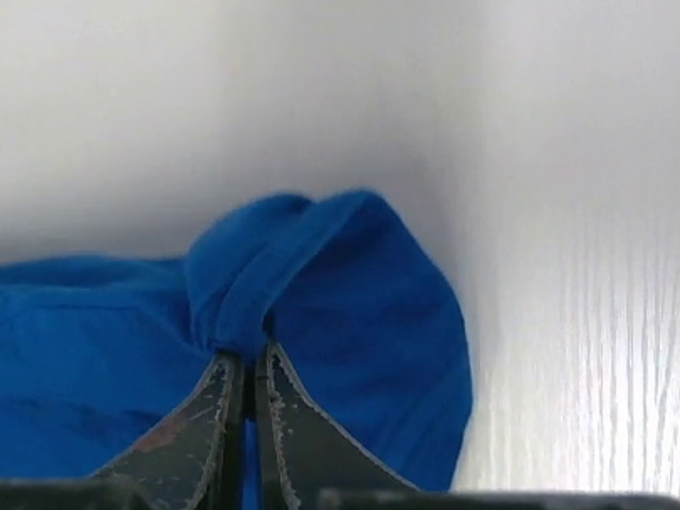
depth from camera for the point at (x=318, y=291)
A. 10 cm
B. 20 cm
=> B
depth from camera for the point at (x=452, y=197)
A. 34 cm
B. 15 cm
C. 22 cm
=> C
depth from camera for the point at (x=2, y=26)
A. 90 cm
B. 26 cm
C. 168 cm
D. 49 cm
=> B
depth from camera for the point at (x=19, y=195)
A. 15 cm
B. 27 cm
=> B
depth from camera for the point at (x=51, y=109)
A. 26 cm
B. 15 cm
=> A
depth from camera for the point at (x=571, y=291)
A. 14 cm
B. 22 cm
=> B
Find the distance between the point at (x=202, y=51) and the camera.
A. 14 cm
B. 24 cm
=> B
